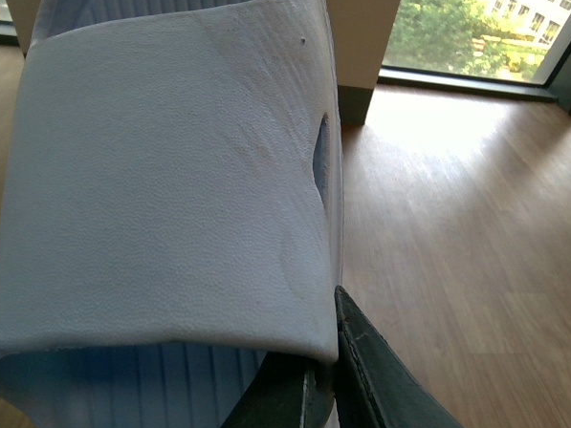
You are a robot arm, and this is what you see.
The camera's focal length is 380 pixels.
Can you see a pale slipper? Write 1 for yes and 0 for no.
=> 1
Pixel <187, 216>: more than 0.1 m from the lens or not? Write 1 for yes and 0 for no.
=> 0
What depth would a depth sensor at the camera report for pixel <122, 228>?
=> Approx. 0.070 m
